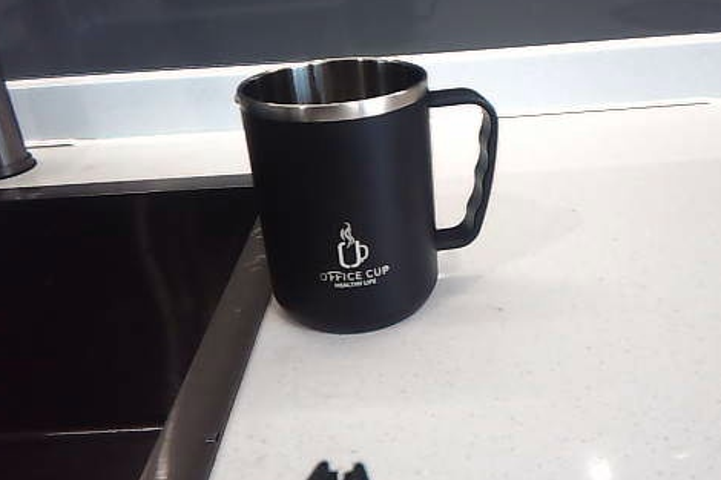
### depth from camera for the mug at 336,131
277 millimetres

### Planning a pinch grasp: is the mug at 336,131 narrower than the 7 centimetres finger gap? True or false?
False

